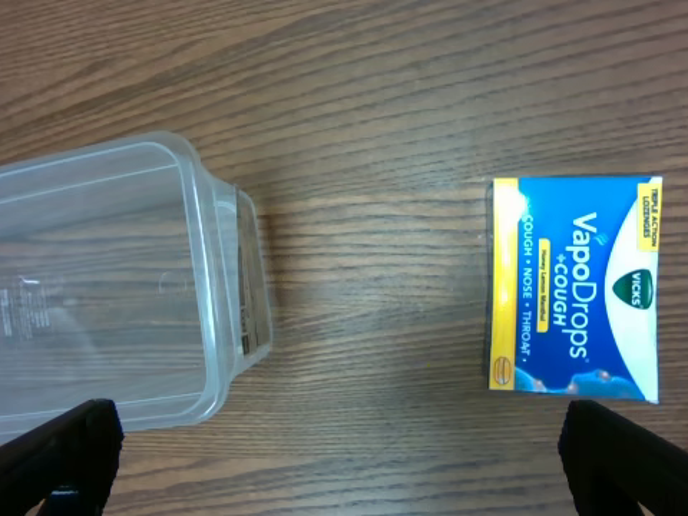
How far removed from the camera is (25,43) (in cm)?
34.4

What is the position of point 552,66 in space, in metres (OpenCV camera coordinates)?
(0.121, -0.111, 0.269)

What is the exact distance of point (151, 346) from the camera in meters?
0.316

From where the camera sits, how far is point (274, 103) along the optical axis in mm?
302

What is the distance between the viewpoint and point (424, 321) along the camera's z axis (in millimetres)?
280

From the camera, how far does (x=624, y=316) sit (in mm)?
231

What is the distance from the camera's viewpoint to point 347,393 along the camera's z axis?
0.946 feet

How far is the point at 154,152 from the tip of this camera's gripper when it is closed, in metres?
0.173

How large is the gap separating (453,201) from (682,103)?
0.435ft

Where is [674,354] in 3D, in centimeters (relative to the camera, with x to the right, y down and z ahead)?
(17.9, 5.2, 25.3)

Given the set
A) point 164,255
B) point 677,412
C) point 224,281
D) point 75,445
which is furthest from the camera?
point 164,255

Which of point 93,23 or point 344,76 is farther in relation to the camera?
point 93,23

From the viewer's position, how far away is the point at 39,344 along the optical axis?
0.334m

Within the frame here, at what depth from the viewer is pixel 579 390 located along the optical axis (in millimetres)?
237

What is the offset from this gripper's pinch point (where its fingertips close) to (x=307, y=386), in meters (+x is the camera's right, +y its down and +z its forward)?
(-0.021, 0.046, 0.199)

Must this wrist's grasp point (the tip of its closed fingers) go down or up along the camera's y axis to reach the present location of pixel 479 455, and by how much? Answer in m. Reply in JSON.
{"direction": "down", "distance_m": 0.081}

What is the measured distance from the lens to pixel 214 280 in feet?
0.650

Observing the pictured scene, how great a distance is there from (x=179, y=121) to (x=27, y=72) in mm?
137

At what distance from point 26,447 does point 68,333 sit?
11.80 inches

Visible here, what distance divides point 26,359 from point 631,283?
39.5 cm

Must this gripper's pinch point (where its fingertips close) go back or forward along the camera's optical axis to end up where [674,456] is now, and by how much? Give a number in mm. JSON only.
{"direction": "back", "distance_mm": 27}

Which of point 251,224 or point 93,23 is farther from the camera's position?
point 93,23

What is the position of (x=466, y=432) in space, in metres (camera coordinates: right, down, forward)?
(0.072, 0.102, 0.274)

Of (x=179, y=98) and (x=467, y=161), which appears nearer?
(x=467, y=161)

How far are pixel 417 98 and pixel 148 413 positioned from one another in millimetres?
228

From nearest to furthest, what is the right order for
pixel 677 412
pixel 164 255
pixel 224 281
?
pixel 224 281, pixel 677 412, pixel 164 255

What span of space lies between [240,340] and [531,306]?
147mm
